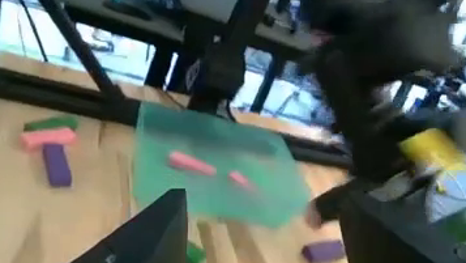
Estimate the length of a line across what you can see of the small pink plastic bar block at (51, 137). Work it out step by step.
Physical size ≈ 7.0 cm
Opposite edges: (23, 141), (75, 135)
Size in the image = √((75 − 23)² + (141 − 135)²) = 52 px
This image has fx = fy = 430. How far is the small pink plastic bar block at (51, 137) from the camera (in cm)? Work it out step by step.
Distance from the camera = focal length × physical size ÷ size in the image = 430 × 7.0 ÷ 52 = 57.9 cm
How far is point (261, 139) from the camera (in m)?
0.749
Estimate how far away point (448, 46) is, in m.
0.305
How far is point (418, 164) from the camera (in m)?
0.342
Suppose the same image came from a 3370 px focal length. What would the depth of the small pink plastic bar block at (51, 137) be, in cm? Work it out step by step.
Distance from the camera = focal length × physical size ÷ size in the image = 3370 × 7.0 ÷ 52 = 453.7 cm
